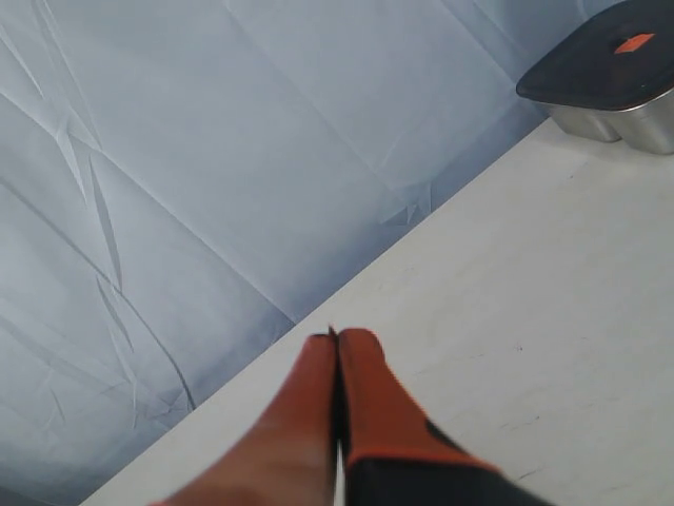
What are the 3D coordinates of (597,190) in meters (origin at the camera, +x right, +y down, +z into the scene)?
(0.242, -0.038, 0.484)

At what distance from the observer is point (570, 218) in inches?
18.92

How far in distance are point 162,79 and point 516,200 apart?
43.6 centimetres

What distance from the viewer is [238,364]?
80.6 centimetres

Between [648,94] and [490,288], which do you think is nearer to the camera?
[648,94]

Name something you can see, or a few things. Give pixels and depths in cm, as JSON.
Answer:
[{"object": "dark lid", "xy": [615, 75], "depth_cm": 47.4}]

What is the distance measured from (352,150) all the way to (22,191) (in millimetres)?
425

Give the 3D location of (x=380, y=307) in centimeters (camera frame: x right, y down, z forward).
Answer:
(5.2, 8.8, 59.9)

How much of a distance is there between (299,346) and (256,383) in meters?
0.077

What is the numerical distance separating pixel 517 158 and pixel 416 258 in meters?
0.176

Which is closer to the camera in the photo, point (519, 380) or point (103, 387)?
point (519, 380)

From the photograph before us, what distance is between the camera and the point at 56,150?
647 millimetres

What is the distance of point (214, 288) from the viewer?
75.6cm

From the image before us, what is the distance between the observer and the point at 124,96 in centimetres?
63.0

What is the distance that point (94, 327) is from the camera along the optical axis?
29.91 inches

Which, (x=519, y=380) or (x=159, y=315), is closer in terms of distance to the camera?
(x=519, y=380)

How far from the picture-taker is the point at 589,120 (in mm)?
523

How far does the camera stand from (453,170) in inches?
29.16
